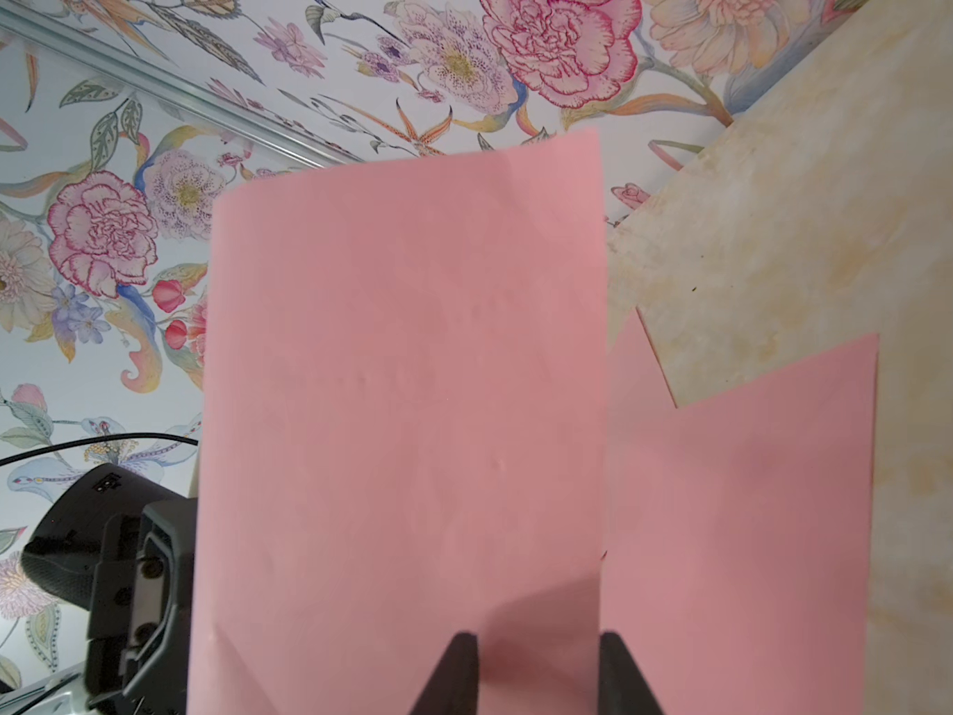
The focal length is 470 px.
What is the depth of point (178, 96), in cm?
68.1
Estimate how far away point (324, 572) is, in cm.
10.0
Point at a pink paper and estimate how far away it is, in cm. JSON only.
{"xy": [405, 363], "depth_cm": 10.1}
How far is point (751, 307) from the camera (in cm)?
25.5
